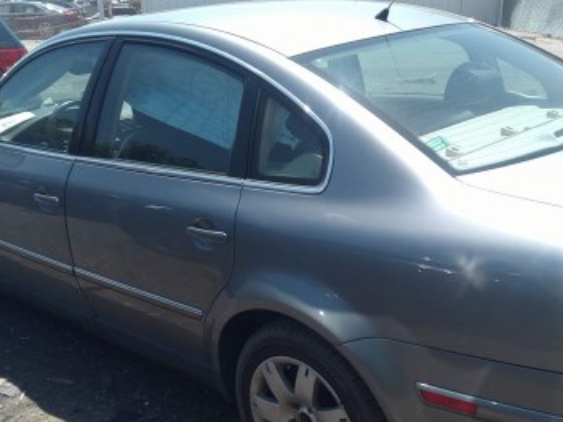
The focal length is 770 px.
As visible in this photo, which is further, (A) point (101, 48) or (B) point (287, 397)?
(A) point (101, 48)

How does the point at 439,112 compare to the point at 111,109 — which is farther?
the point at 111,109

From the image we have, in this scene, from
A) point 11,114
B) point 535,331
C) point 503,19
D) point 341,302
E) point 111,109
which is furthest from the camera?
point 503,19

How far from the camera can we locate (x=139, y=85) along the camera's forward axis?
3.28 meters

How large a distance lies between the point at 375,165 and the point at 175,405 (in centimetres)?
168

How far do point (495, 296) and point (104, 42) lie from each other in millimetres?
2197

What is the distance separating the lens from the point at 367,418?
2.35m

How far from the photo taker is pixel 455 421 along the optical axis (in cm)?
216

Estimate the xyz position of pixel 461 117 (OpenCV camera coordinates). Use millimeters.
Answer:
(644, -334, 2734)

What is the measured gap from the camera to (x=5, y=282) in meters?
4.14

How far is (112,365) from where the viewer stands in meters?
3.88

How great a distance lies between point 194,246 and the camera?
2806 millimetres

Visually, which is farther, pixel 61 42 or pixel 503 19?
pixel 503 19

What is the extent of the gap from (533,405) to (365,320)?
547mm

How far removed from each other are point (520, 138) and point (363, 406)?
1056 millimetres

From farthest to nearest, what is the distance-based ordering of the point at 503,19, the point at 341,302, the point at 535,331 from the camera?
the point at 503,19
the point at 341,302
the point at 535,331

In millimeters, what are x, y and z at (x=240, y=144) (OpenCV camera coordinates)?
(-143, -234, 2776)

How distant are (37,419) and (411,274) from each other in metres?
2.07

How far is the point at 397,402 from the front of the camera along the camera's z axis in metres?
2.26

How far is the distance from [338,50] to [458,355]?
4.18ft

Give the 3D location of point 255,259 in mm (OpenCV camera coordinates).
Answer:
(-88, 166, 2590)

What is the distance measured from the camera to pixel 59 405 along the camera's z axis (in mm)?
3544

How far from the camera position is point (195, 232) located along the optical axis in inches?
110
